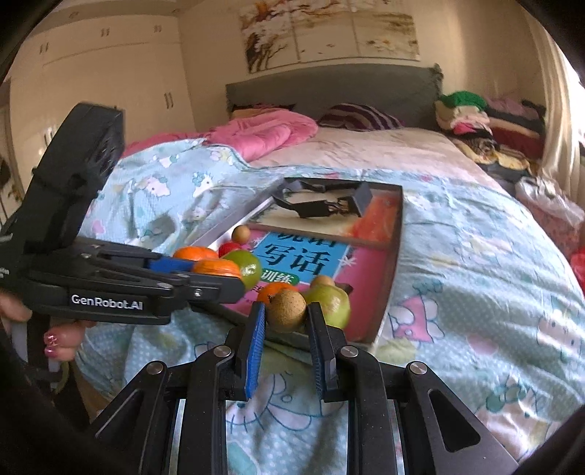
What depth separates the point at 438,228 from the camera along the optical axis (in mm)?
266

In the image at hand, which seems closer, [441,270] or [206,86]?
[441,270]

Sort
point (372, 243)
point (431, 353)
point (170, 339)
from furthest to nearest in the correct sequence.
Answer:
point (372, 243) → point (170, 339) → point (431, 353)

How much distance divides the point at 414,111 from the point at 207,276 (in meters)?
2.068

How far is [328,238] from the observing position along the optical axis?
0.277m

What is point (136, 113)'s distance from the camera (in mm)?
1724

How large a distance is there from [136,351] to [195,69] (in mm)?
3278

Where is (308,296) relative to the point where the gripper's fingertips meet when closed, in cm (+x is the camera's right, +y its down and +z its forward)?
(1.3, -0.3, 3.0)

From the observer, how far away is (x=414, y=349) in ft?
0.483

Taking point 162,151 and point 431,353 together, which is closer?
point 431,353

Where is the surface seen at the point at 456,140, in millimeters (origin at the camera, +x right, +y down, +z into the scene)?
(1122, -737, 1063)

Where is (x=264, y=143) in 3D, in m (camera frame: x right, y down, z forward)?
(-0.094, -0.414, 0.806)

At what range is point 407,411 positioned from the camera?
5.4 cm

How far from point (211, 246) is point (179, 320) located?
129 mm

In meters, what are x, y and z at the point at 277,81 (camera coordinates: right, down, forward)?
(-0.115, -1.685, 1.790)

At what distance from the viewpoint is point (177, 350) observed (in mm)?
164

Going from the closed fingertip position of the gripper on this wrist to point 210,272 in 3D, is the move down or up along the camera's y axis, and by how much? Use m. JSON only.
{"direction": "up", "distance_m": 0.020}

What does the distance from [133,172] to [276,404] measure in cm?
59.3

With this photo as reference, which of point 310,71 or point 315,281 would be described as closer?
point 315,281

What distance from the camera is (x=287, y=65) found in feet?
5.816

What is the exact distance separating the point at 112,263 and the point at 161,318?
0.045 meters

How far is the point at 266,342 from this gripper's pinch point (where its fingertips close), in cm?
5.8

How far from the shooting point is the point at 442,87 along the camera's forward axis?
3.991 feet

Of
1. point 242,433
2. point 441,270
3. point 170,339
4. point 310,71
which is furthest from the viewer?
point 310,71

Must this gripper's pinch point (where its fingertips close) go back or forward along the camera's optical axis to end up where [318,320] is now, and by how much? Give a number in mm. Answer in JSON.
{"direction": "back", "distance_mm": 26}

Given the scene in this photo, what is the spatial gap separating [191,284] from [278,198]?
0.757ft

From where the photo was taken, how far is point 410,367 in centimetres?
6.5
